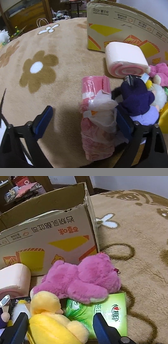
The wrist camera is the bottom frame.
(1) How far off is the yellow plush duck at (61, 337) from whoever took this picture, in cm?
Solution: 7.3
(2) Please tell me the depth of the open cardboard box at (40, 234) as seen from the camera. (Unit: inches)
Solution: 6.2
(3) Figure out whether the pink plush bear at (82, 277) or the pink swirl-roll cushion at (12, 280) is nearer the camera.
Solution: pink plush bear
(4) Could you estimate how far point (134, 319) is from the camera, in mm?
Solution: 142
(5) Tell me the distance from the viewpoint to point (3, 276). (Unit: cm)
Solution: 18.5
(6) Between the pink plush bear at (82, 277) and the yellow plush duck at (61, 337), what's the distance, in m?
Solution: 0.080
